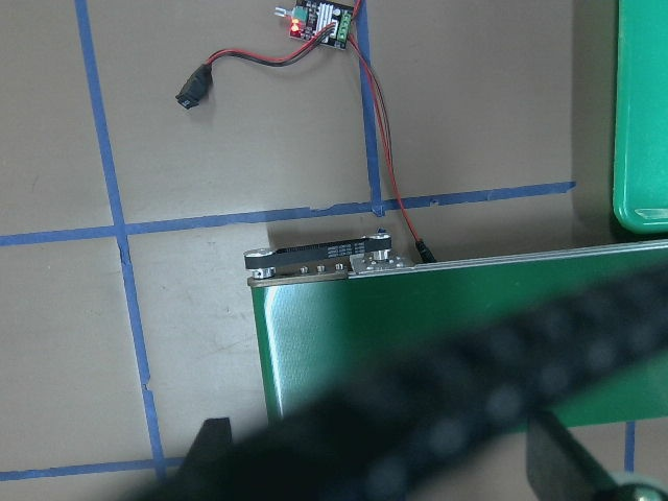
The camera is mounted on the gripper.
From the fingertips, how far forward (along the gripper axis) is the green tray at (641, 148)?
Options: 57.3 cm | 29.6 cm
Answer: 29.6 cm
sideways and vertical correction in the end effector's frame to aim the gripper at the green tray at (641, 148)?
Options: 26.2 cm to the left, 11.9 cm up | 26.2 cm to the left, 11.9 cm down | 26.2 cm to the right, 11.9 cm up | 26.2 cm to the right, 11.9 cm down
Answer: 26.2 cm to the right, 11.9 cm up
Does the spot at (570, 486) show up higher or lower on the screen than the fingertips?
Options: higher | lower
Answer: lower
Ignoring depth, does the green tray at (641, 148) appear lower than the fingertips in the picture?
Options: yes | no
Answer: no
